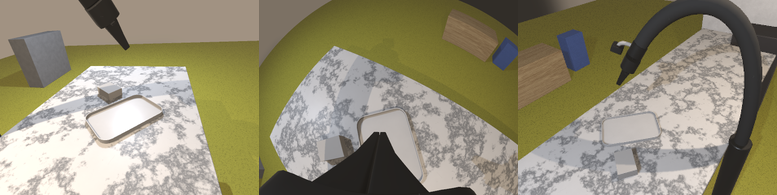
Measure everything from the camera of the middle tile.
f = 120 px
- farther from camera: the tray at (395, 135) than the spot at (509, 126)? True or false?
- false
- farther from camera: the box at (332, 148) than the spot at (471, 23)? True or false?
- false
- farther from camera: the spot at (437, 91) than the spot at (345, 141)? True or false?
- true
- farther from camera: the spot at (443, 163) than the spot at (465, 118)? True or false?
- false
- Say the depth of the spot at (478, 148).
- Depth: 0.307 metres.
